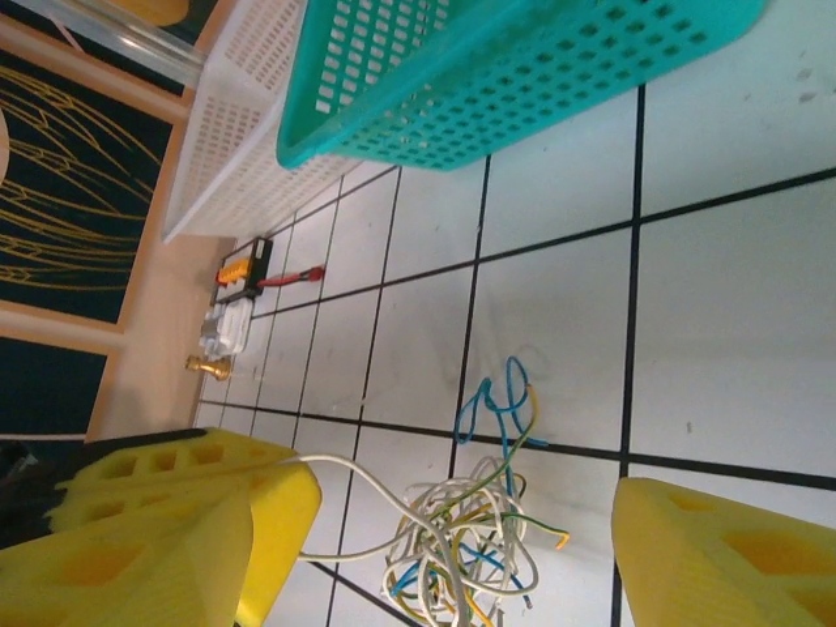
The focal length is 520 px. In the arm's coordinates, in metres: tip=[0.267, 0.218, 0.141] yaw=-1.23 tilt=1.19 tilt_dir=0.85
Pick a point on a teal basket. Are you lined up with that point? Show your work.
Teal basket: pixel (363, 72)
Spot straight below the gripper: (743, 538)
Offset right in the image ≈ -0.115 m
Offset up in the image ≈ 0.285 m
Image right, in the arm's axes = (cos(yaw), sin(yaw)) = (cos(-1.23), sin(-1.23)) = (0.334, -0.942)
Image up, in the arm's axes = (-sin(yaw), cos(yaw)) = (0.942, 0.334)
Move = offset right · image right + offset up · image up = -0.115 · (0.334, -0.942) + 0.285 · (0.942, 0.334) = (0.230, 0.204) m
Target = tip + move = (0.267, 0.218) + (0.230, 0.204) = (0.497, 0.422) m
Length of the move = √(0.230² + 0.204²) = 0.307 m
Lined up (within 0.02 m)? 0.307 ≥ 0.02, so no
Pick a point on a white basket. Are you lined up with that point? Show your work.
White basket: pixel (233, 190)
Spot straight below the gripper: (743, 538)
Offset right in the image ≈ -0.294 m
Offset up in the image ≈ 0.302 m
Image right, in the arm's axes = (cos(yaw), sin(yaw)) = (cos(-1.23), sin(-1.23)) = (0.334, -0.942)
Image up, in the arm's axes = (-sin(yaw), cos(yaw)) = (0.942, 0.334)
Move = offset right · image right + offset up · image up = -0.294 · (0.334, -0.942) + 0.302 · (0.942, 0.334) = (0.186, 0.378) m
Target = tip + move = (0.267, 0.218) + (0.186, 0.378) = (0.453, 0.596) m
Length of the move = √(0.186² + 0.378²) = 0.421 m
Lined up (within 0.02 m)? 0.421 ≥ 0.02, so no
